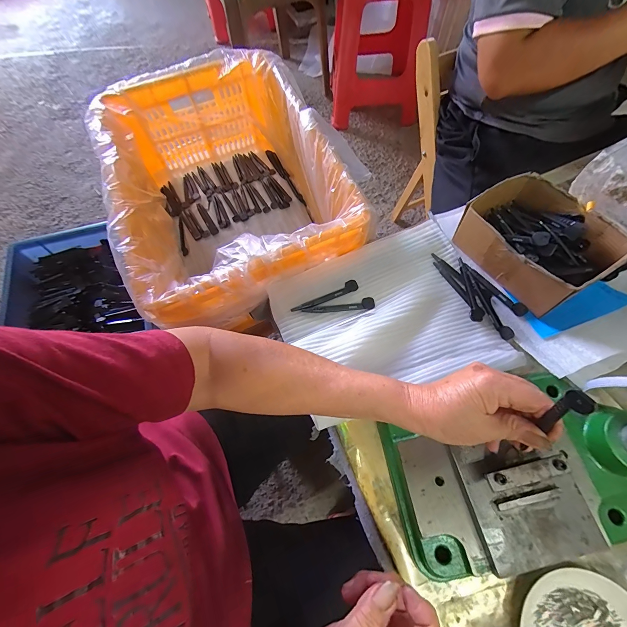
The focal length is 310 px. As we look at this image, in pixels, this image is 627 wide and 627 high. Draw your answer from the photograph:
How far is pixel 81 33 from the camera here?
4.062ft

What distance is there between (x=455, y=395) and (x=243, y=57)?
678 mm

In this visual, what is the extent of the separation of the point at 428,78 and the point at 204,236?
578mm

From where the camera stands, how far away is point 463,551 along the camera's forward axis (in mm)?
283

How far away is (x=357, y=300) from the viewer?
0.427 meters

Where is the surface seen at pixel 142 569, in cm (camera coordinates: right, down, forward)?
(-11.9, 17.8, 21.6)

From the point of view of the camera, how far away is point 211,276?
0.407 metres

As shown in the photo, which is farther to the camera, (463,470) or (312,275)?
(312,275)

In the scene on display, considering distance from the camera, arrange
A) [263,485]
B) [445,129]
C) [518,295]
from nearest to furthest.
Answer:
[518,295] → [445,129] → [263,485]

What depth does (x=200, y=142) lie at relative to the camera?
690 mm

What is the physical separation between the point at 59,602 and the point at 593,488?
41.9 centimetres

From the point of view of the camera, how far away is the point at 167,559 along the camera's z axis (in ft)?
0.760

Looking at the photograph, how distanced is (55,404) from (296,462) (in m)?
0.739

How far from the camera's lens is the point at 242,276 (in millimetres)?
404

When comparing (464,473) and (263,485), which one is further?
(263,485)

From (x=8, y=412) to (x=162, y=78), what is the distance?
2.084 feet

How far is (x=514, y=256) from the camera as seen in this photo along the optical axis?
368 millimetres

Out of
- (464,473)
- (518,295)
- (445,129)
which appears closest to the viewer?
(464,473)

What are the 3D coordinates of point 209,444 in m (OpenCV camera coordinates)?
(-0.124, 0.156, 0.369)

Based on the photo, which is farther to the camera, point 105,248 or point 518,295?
point 105,248

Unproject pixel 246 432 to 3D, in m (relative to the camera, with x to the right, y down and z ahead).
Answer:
(-0.094, 0.166, 0.433)

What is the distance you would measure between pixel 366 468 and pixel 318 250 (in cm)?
29.2

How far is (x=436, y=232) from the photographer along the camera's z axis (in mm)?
461
